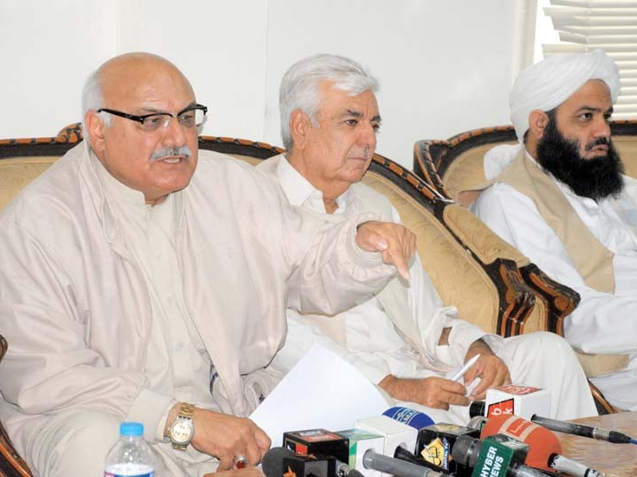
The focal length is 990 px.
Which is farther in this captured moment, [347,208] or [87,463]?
[347,208]

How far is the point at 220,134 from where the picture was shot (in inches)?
173

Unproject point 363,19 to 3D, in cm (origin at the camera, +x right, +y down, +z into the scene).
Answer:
(22, -106, 476)

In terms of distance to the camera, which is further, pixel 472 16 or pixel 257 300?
pixel 472 16

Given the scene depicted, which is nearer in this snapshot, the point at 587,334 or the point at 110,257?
the point at 110,257

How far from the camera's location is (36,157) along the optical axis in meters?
3.42

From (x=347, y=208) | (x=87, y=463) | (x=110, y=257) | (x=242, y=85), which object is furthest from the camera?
(x=242, y=85)

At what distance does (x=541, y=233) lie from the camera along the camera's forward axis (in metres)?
4.22

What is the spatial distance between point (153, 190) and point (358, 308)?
3.19ft

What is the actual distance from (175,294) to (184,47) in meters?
1.64

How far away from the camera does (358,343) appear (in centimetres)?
350

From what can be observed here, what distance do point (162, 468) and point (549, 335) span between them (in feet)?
4.81

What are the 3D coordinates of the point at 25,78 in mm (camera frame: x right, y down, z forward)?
(-1191, -650, 4004)

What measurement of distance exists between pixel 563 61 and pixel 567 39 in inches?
47.7

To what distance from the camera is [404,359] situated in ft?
11.5

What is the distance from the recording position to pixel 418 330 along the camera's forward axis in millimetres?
3524

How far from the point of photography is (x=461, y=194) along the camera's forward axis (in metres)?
4.50

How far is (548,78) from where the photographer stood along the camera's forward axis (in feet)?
14.7

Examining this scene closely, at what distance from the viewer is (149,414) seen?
2.53 m

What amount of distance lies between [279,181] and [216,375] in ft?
2.93

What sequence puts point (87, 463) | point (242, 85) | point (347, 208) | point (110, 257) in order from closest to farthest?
point (87, 463) < point (110, 257) < point (347, 208) < point (242, 85)

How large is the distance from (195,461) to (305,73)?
5.06ft

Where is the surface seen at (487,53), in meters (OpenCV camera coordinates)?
(0.89, -0.97, 5.19)
